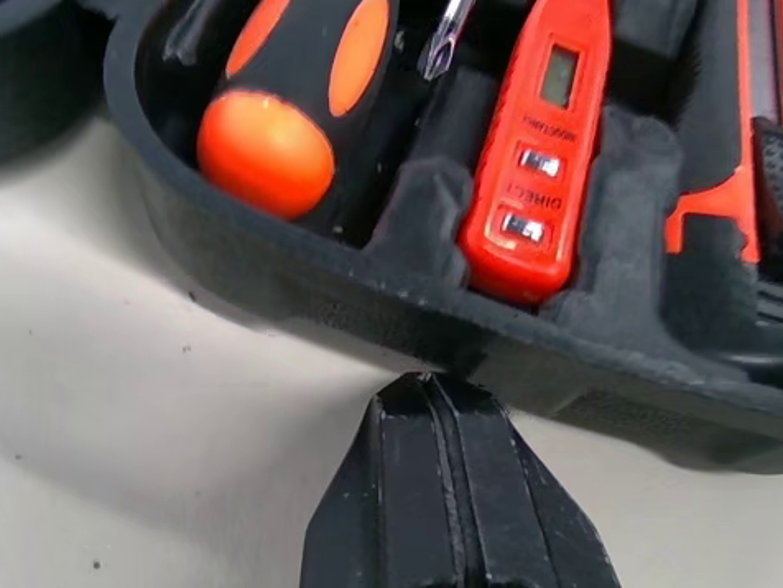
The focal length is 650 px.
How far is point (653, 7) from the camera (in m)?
0.124
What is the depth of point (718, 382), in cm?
8.0
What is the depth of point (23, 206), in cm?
10.2
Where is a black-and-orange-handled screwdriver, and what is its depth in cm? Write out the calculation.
Location: (287, 112)
Opposite edges: (234, 46), (372, 104)
Size in the image = sqrt((372 - 234)^2 + (104 - 46)^2) = 150 px
Real size: about 2.2 cm
Distance from the camera = focal length * real size / size in the image = 650 * 2.2 / 150 = 9.5 cm
